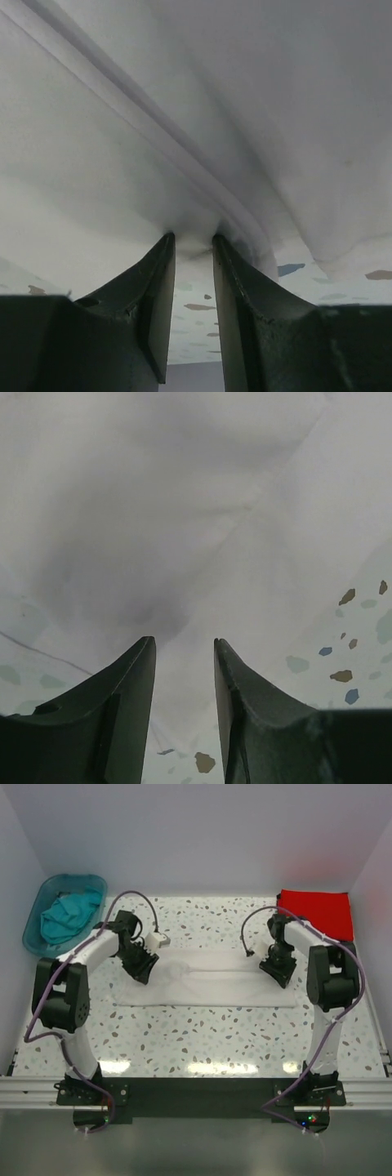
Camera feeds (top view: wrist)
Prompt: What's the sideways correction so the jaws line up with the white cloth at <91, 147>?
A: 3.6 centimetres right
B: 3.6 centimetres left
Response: B: 3.6 centimetres left

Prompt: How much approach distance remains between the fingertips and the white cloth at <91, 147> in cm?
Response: 0.6 centimetres

